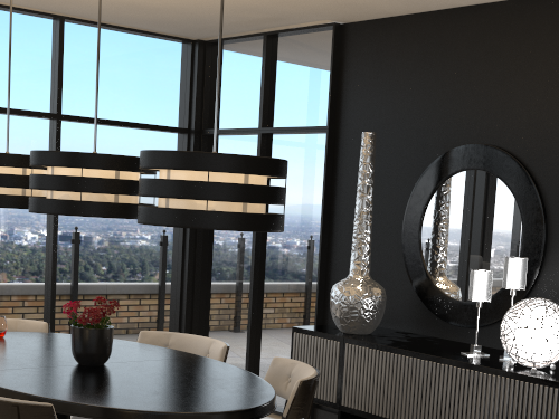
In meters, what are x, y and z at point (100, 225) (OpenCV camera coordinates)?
(-1.34, 0.12, 7.47)

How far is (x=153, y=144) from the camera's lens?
7.73 m

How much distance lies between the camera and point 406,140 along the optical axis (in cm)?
623

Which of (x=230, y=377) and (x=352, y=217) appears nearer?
(x=230, y=377)

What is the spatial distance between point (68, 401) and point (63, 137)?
4.02 meters

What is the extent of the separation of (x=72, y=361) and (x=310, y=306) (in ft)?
9.02

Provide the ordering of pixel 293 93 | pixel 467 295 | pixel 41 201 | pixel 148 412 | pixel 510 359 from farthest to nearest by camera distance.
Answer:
pixel 293 93, pixel 467 295, pixel 510 359, pixel 41 201, pixel 148 412

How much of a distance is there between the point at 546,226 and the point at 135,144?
11.3ft

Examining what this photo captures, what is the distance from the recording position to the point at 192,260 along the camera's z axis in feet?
25.8

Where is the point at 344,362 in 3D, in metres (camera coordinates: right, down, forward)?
(0.38, 0.89, 5.69)

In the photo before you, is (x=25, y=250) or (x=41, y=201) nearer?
(x=41, y=201)

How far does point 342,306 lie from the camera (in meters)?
5.83

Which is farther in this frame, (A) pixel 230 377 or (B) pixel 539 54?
(B) pixel 539 54

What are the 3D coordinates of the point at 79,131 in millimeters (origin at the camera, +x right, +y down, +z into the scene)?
(-1451, -559, 7345)

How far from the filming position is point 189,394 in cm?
375

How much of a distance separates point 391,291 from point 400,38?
5.19ft

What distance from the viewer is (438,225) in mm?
5957

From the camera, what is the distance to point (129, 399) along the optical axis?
3.60 meters

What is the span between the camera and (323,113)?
6838mm

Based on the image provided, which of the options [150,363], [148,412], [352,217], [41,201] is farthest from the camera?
[352,217]

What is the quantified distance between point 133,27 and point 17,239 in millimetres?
1800

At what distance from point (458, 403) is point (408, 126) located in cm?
194

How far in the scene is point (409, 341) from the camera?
18.7ft
